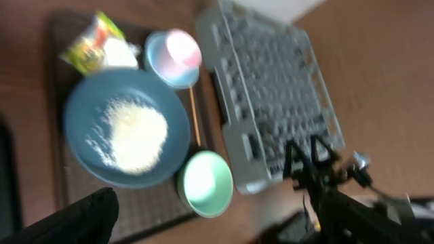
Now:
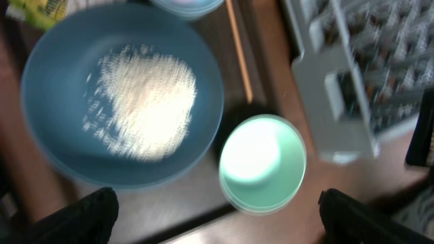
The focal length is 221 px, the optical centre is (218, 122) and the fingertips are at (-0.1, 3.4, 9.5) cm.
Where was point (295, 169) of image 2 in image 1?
[225, 191]
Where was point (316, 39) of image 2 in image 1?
[237, 114]
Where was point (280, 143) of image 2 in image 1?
[216, 173]
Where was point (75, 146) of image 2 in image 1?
[83, 153]
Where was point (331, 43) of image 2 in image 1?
[245, 118]
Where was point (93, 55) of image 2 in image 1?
[105, 96]
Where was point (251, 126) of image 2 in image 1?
[201, 158]
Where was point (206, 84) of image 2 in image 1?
[176, 129]
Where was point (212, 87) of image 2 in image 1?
[181, 130]
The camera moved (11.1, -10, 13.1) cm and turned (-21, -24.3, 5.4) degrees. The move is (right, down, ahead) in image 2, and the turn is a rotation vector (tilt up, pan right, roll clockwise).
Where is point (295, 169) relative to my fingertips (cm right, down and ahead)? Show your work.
Match in image 1: (225, 191)
Lens distortion: small
With the camera's turn undone = (225, 191) rotated by (21, 24.3, -5.4) degrees = (328, 104)
Shift in y = 104 − 169 = -65 px
Pixels from centre = 104 − 122 = -18 px
Depth = (focal length × move down − pixels from centre × move ahead) ÷ shift = (221 × (-10) − (-18) × 13.1) ÷ (-65) = (-2210 − (-235.8)) ÷ (-65) = -1974.2 ÷ (-65) = 30.4 cm
Right of the camera = (x − centre x) × depth ÷ focal length = (295 − 218) × 30.4 ÷ 221 = 10.6 cm
Down from the camera = (y − centre y) × depth ÷ focal length = (169 − 122) × 30.4 ÷ 221 = 6.5 cm
Offset = (right, down, depth) − fingertips = (10.6, 6.5, 30.4) − (-0.1, 3.4, 9.5) = (10.7, 3.1, 20.9) cm
Is that point where the fingertips would close? no
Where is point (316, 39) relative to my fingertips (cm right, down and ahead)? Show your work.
Match in image 1: (237, 114)
Lens distortion: small, but the shift is too small to rely on once the turn is undone
Estimated depth ≈ 28.0 cm
Right of the camera = (x − centre x) × depth ÷ focal length = (316 − 218) × 28.0 ÷ 221 = 12.4 cm
Down from the camera = (y − centre y) × depth ÷ focal length = (39 − 122) × 28.0 ÷ 221 = -10.5 cm
Offset = (right, down, depth) − fingertips = (12.4, -10.5, 28.0) − (-0.1, 3.4, 9.5) = (12.5, -13.9, 18.5) cm
Is that point where the fingertips would close? no
